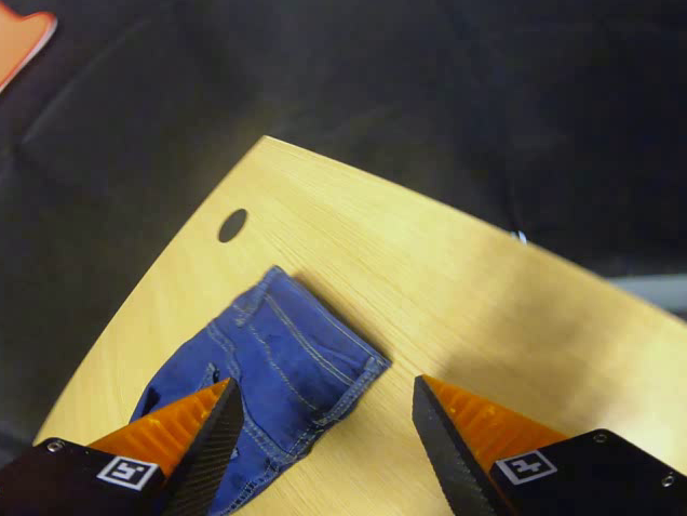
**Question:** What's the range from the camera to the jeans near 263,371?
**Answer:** approx. 0.247 metres

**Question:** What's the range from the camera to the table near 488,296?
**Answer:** approx. 0.211 metres

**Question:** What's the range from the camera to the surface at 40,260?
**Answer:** approx. 0.322 metres

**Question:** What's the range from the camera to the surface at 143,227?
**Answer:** approx. 0.410 metres

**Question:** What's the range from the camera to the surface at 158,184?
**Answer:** approx. 0.390 metres

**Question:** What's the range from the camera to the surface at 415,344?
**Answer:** approx. 0.222 metres

